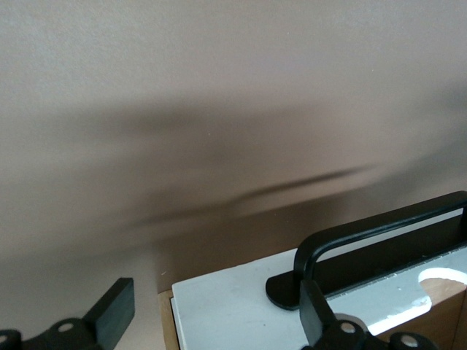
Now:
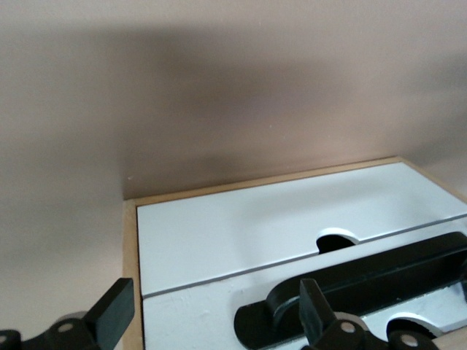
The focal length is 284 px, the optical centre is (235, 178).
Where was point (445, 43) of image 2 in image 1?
[404, 130]
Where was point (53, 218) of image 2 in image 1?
hidden
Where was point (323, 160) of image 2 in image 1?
hidden
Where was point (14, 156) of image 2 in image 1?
[72, 267]
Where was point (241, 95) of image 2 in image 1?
[248, 194]
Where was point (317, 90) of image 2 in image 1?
[308, 180]
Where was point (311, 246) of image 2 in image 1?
hidden
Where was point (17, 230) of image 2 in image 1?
hidden
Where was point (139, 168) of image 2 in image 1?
[170, 263]
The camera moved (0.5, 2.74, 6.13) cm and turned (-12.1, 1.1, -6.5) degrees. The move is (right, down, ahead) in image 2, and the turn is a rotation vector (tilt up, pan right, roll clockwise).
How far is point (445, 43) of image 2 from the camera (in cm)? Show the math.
In image 1: (404, 130)
Lens distortion: small
Without the rotation = (404, 130) rotated by (12.1, -1.1, 6.5) degrees = (413, 87)
Parallax in y = 87 − 43 = 44 px
Pixels from centre = 87 − 178 = -91 px
Depth = (focal length × move down − pixels from centre × move ahead) / parallax = (284 × 2.74 − (-91) × 6.13) / 44 = (778.16 − (-557.83)) / 44 = 1335.99 / 44 = 30.4 cm
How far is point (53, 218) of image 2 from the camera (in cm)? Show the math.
In image 1: hidden, so can't triangulate
Estimated depth ≈ 26.8 cm
